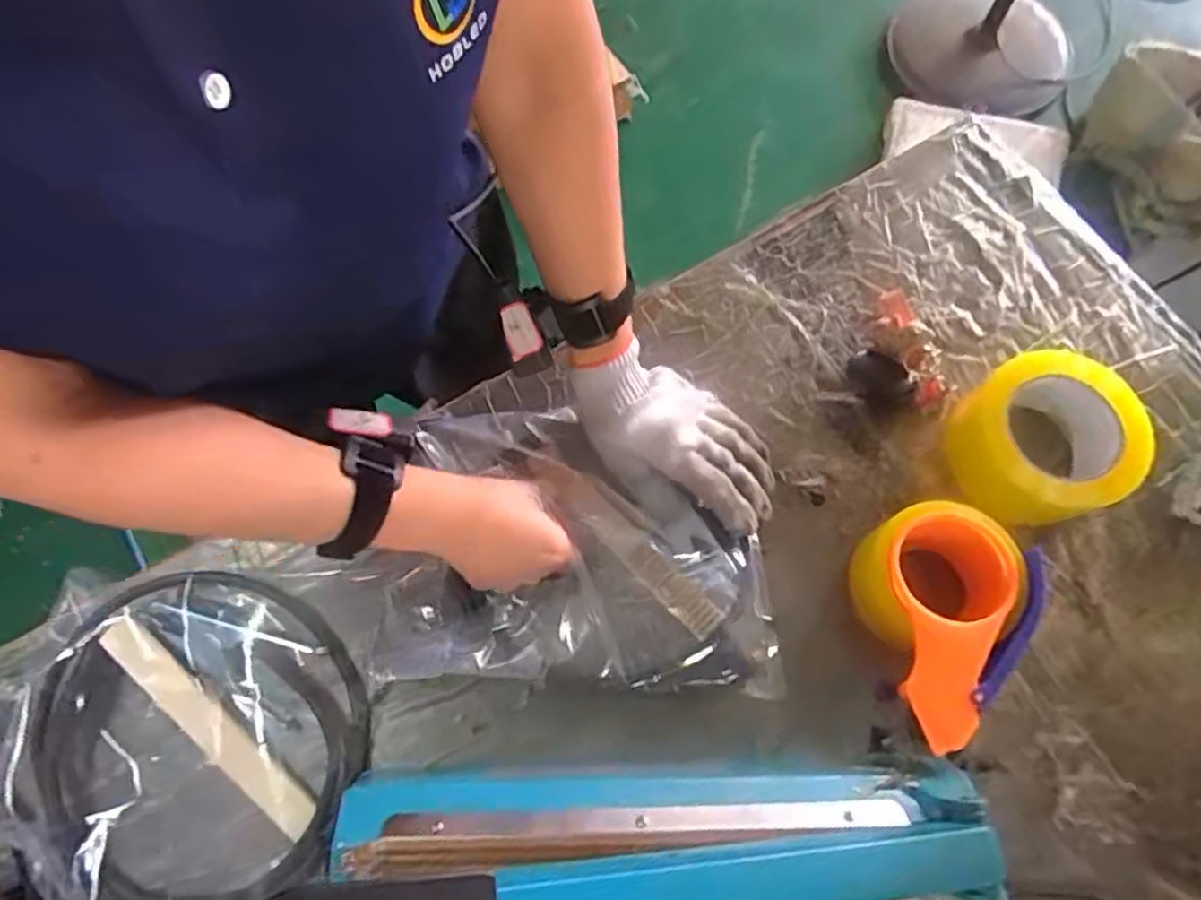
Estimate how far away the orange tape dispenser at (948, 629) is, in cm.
47.1
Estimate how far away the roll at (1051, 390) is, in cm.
50.9
